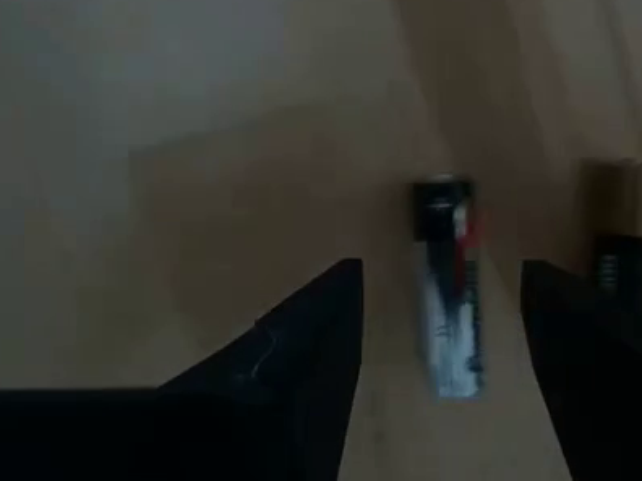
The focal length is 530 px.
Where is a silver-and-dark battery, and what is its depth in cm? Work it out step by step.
Position in the image: (448, 287)
Endpoints: (441, 177), (453, 397)
Apparent size = √((453 − 441)² + (397 − 177)²) = 220 px
Real size ≈ 5.0 cm
Distance = focal length × real size / apparent size = 530 × 5.0 / 220 = 12.0 cm
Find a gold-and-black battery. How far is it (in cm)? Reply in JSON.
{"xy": [620, 248], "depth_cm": 12.2}
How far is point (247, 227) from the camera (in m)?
0.120
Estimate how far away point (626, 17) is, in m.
0.125
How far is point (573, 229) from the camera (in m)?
0.129
